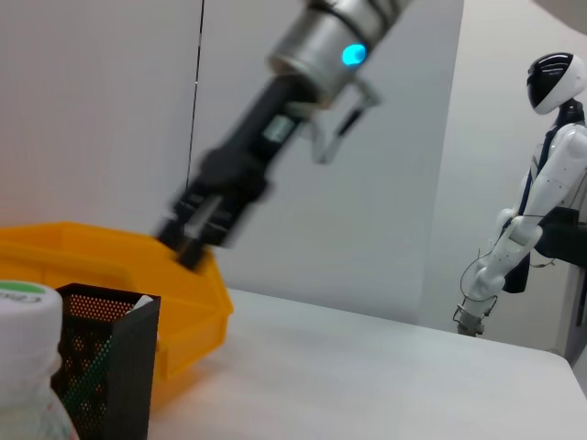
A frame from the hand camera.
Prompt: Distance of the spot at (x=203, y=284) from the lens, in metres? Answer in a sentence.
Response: Looking through the camera, the spot at (x=203, y=284) is about 0.573 m away.

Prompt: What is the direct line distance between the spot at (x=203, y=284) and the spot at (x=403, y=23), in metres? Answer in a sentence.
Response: From the spot at (x=203, y=284) to the spot at (x=403, y=23) it is 0.510 m.

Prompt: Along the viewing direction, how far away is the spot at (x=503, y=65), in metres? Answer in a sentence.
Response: By my estimate, the spot at (x=503, y=65) is 2.430 m from the camera.

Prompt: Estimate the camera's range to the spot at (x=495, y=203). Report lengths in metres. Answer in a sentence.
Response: From where the picture was taken, the spot at (x=495, y=203) is about 2.486 m away.

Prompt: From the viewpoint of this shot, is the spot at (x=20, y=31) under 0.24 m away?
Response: No

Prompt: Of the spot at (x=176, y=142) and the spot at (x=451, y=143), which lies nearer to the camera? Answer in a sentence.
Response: Of the spot at (x=176, y=142) and the spot at (x=451, y=143), nearest the camera position is the spot at (x=176, y=142).

